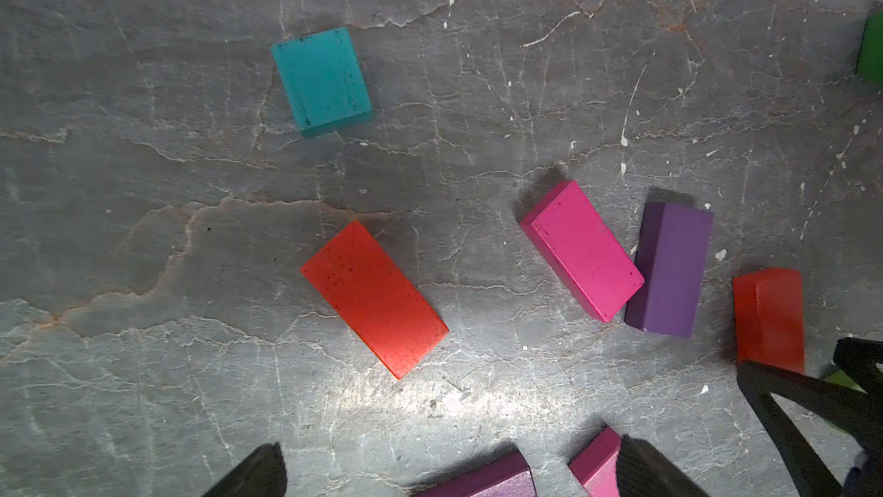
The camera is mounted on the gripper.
To pick up the red rectangle @ column 352, row 272, how wide is it across?
Options: 1 cm | 3 cm
3 cm

Give me the width of the green square block @ column 319, row 70, please.
Options: 8 cm | 13 cm | 3 cm | 5 cm
3 cm

Set the gripper width for the pink rectangle @ column 569, row 233: how wide is it?
Options: 5 cm | 3 cm
3 cm

real length of the red rectangle @ column 352, row 272?
Options: 8 cm | 4 cm | 6 cm
6 cm

